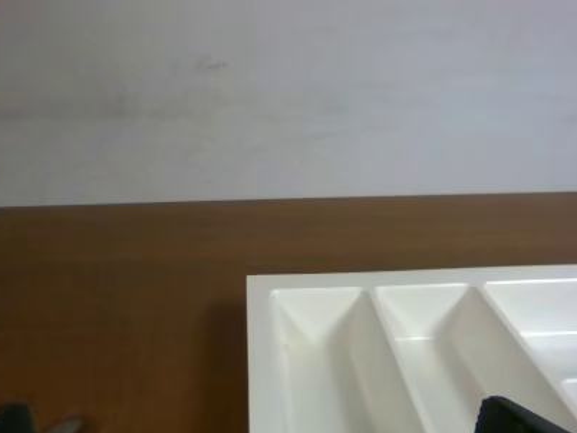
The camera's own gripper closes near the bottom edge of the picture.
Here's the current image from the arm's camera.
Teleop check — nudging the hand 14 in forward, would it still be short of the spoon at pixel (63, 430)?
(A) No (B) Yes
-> (A)
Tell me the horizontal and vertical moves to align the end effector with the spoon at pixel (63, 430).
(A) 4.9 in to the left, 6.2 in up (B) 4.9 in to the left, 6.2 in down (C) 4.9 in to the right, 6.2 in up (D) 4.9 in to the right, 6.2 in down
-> (B)
